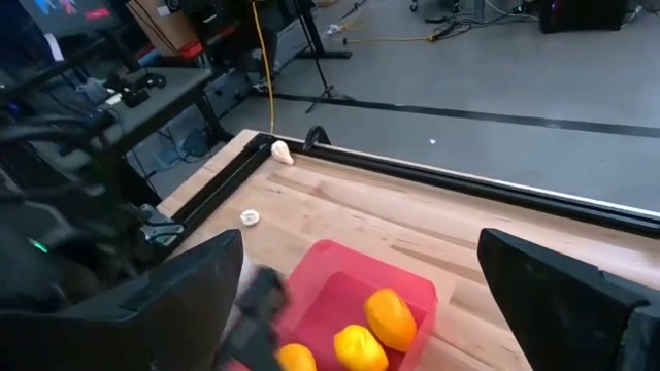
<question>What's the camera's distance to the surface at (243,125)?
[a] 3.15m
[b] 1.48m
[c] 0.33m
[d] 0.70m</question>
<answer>[a]</answer>
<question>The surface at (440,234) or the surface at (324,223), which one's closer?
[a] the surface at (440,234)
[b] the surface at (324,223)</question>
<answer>[a]</answer>
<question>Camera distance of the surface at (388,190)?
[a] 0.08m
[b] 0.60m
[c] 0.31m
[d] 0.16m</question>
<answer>[b]</answer>
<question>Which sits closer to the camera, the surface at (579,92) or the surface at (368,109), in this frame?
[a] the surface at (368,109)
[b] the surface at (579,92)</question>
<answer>[b]</answer>
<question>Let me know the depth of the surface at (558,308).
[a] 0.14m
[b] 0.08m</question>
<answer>[b]</answer>
